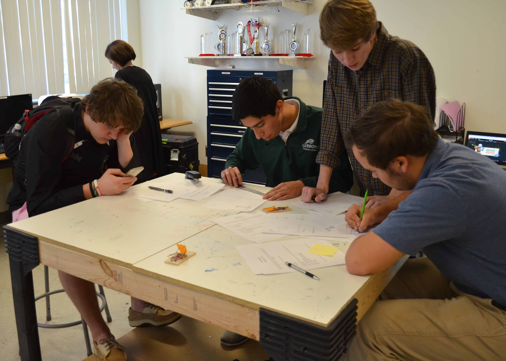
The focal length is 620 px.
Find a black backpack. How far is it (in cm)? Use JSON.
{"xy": [34, 118], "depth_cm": 259.9}
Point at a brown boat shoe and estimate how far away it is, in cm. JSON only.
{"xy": [152, 316], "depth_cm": 280.8}
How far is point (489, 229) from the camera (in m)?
1.918
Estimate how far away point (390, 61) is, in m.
2.528
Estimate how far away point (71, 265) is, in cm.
214.8
